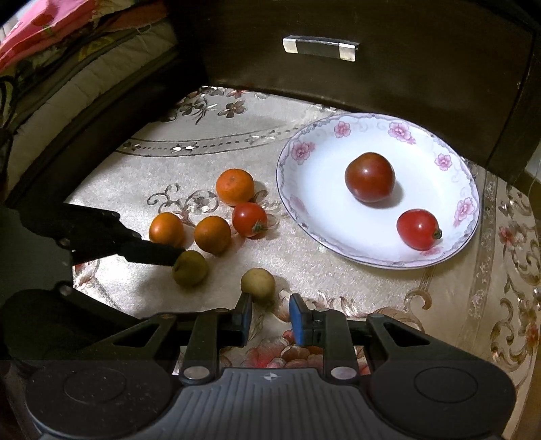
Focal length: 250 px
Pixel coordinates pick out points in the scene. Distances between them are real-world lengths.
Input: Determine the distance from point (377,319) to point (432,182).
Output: ~18.6 cm
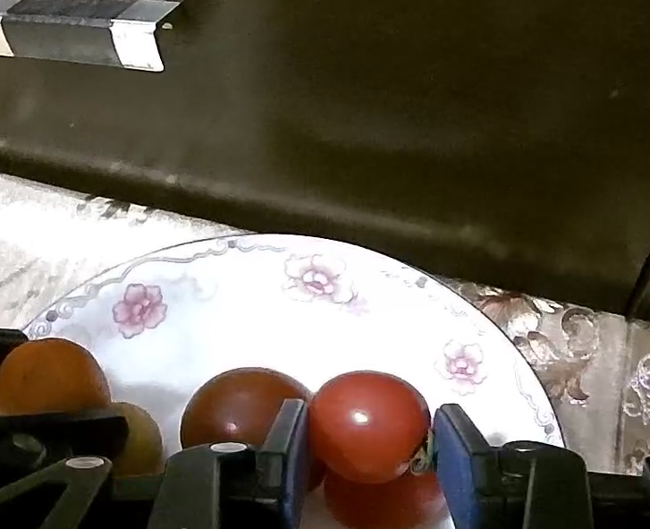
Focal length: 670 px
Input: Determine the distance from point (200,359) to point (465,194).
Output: ~11.1 cm
